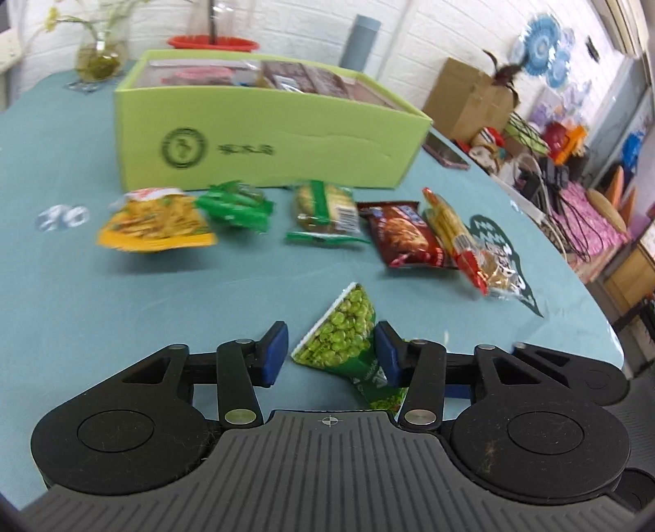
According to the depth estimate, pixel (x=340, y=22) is five hundred eighty-four millimetres from the camera.
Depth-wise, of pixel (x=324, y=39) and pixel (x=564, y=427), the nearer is pixel (x=564, y=427).
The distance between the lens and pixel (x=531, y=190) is six hundred seventy-one millimetres.
